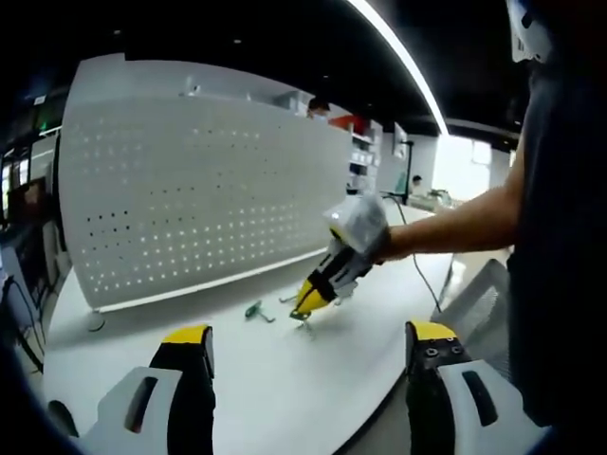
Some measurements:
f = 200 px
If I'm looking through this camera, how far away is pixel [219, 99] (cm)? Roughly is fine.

28cm

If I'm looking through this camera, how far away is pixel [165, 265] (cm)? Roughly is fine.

30cm

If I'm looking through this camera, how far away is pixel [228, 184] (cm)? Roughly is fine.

35cm

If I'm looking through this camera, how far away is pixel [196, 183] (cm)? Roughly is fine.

31cm

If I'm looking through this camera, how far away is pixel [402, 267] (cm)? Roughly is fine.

55cm

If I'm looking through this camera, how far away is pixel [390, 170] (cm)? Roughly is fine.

481cm

